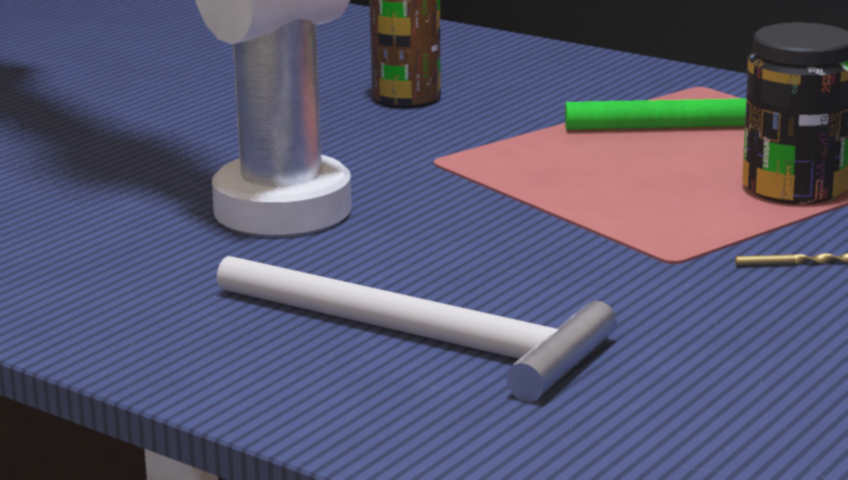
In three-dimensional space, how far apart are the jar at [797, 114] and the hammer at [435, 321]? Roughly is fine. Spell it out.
thirty-eight centimetres

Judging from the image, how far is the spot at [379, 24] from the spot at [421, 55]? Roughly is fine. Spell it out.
five centimetres

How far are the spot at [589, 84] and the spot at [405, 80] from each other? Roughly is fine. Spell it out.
nineteen centimetres

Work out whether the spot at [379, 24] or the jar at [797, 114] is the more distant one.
the spot at [379, 24]

